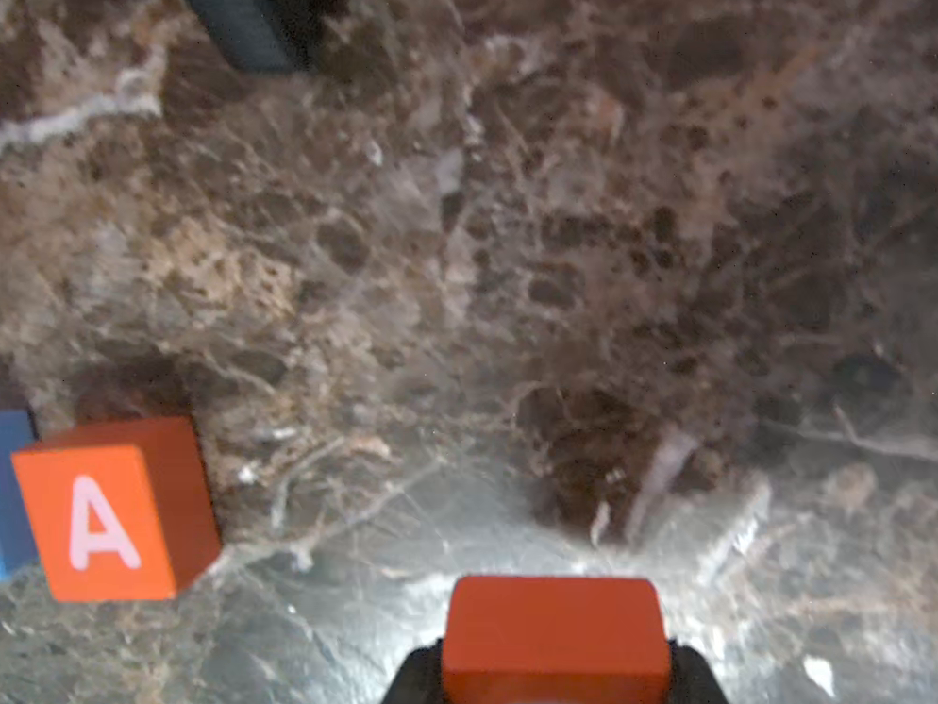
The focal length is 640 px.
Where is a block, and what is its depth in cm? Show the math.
Location: (552, 645)
Edge pixels: (446, 697), (664, 699)
Apparent size = sqrt((664 - 446)^2 + (699 - 697)^2) = 218 px
True size ≈ 2.9 cm
Depth = focal length * true size / apparent size = 640 * 2.9 / 218 = 8.5 cm
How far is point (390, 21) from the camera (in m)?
0.110
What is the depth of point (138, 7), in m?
0.117
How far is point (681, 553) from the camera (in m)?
0.122
